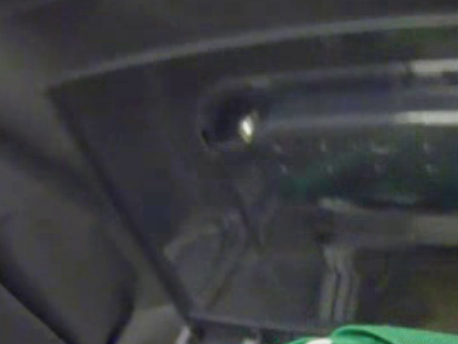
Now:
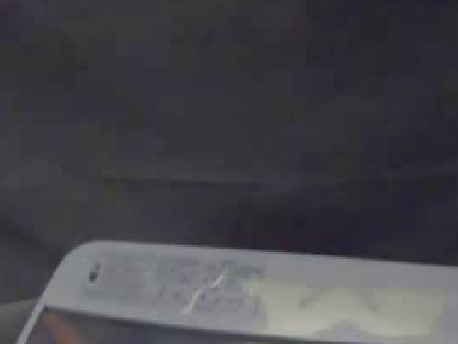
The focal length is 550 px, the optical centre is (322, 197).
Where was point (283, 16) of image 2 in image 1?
out of view
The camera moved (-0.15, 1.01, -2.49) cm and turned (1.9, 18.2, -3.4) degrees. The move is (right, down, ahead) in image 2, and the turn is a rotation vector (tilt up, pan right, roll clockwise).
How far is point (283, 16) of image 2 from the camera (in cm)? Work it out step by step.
Same point in image 1: out of view, so can't triangulate
Depth by eye ≈ 49.4 cm
